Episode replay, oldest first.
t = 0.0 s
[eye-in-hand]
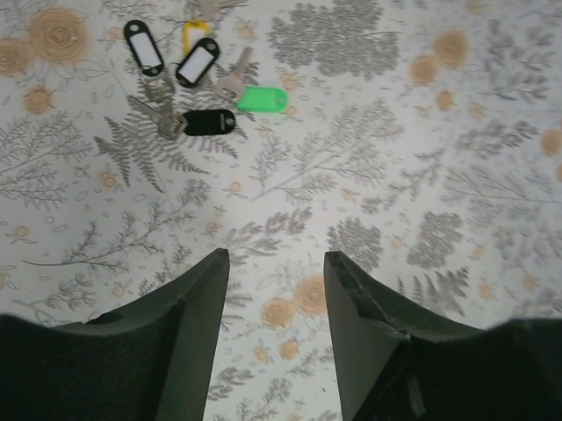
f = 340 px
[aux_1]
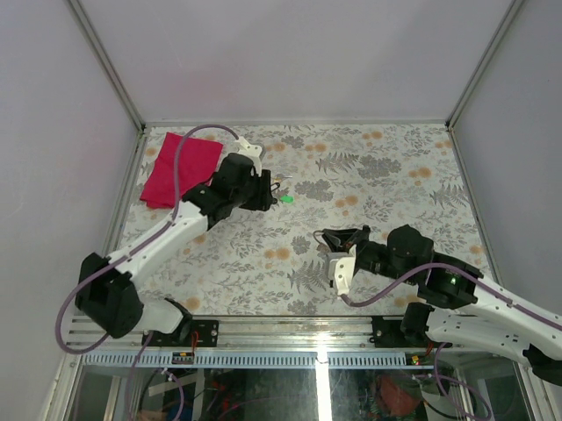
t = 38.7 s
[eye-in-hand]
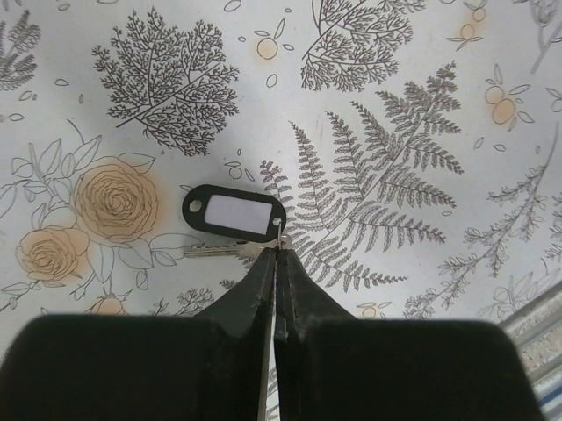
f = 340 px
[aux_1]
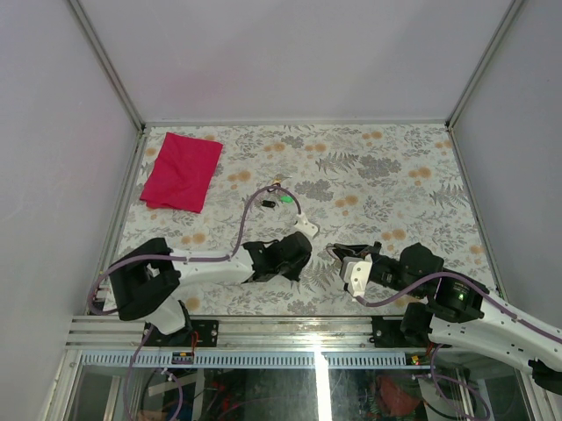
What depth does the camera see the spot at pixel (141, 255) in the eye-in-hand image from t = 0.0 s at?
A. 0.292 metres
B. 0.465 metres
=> A
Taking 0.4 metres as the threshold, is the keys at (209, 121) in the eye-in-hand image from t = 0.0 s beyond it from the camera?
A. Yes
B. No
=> B
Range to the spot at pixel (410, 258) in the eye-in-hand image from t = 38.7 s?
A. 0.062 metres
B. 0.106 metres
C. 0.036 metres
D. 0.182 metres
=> D
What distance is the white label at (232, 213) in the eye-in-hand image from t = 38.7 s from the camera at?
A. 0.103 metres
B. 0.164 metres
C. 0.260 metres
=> B
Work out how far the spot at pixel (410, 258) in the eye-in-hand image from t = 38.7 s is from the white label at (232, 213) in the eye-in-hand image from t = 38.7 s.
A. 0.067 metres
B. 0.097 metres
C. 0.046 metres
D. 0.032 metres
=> B
